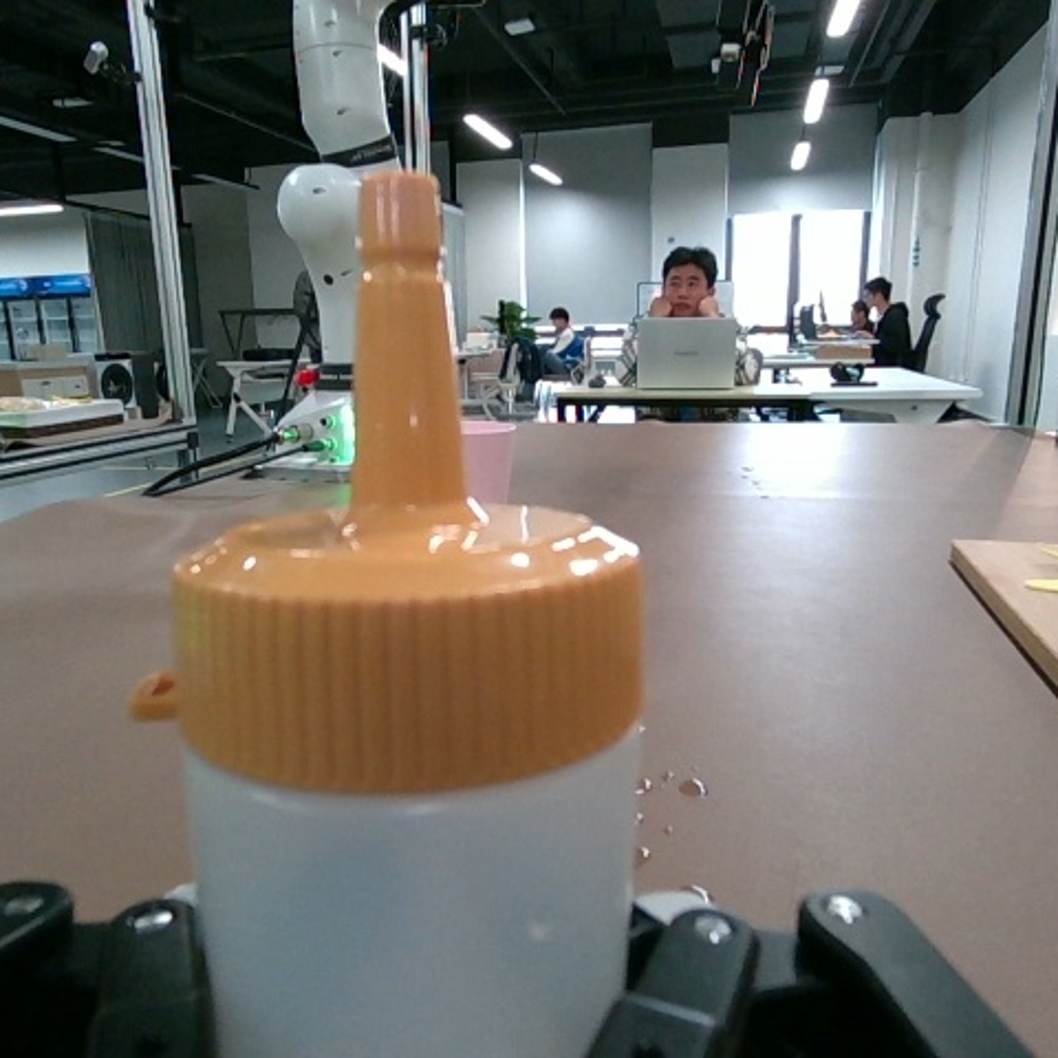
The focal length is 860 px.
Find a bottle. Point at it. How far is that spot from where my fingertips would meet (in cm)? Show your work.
Where the fingertips would meet: pixel (454, 843), depth ≈ 16.4 cm
Bottle: pixel (408, 737), depth ≈ 7.7 cm
Ahead = object depth - fingertip depth = 7.7 - 16.4 = -8.7 cm
Right of the fingertips ≈ 0.2 cm
Down from the fingertips ≈ -4.1 cm
Distance = √(ahead² + right² + down²) = √((-8.7)² + 0.2² + (-4.1)²) = 9.6 cm
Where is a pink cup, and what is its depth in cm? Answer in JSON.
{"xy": [488, 441], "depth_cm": 56.8}
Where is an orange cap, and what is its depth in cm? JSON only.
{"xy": [389, 644], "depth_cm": 7.6}
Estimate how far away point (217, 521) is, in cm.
87.1
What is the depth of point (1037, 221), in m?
1.496
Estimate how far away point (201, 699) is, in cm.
8.4
